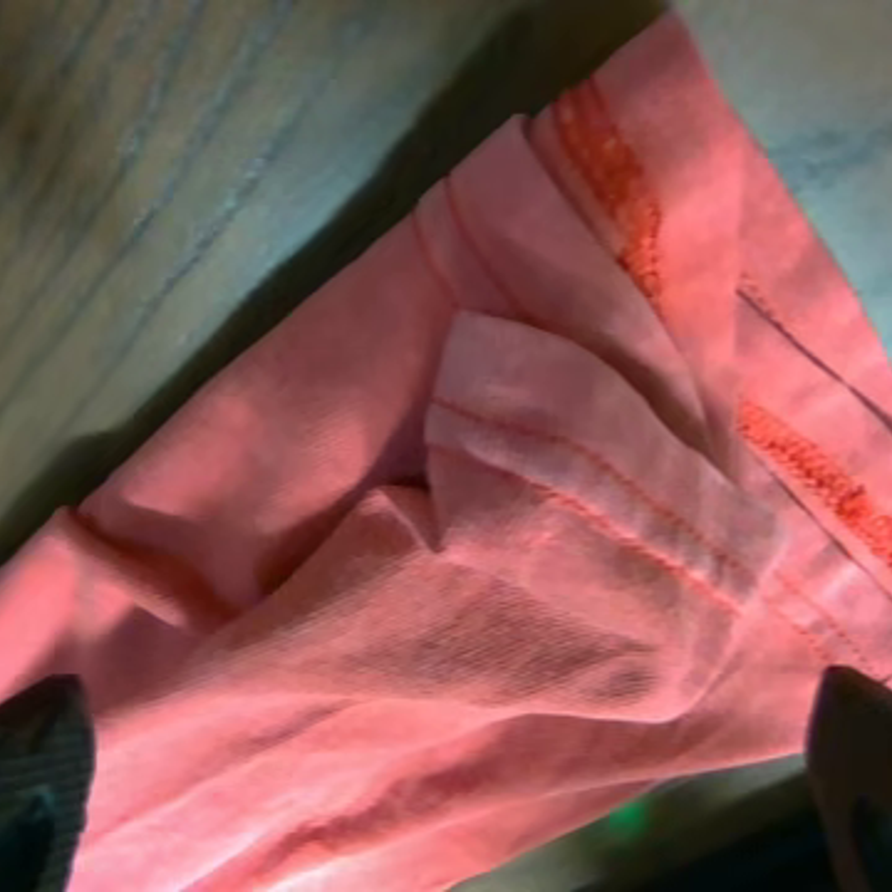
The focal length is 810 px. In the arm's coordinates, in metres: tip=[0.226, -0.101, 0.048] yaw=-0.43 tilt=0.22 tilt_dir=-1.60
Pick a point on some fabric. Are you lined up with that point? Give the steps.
Fabric: pixel (464, 585)
Going straight down, the gripper lands at: (427, 567)
Gap right in the image ≈ 0.005 m
Gap up in the image ≈ -0.004 m
Image right, in the arm's axes = (cos(yaw), sin(yaw)) = (cos(-0.43), sin(-0.43)) = (0.909, -0.417)
Image up, in the arm's axes = (-sin(yaw), cos(yaw)) = (0.417, 0.909)
Move = gap right × image right + gap up × image up = 0.005 × (0.909, -0.417) + (-0.004) × (0.417, 0.909) = (0.003, -0.006) m
Target = tip + move = (0.226, -0.101) + (0.003, -0.006) = (0.229, -0.107) m
Length of the move = √(0.003² + (-0.006)²) = 0.007 m
Lined up (within 0.02 m)? 0.007 < 0.02, so yes
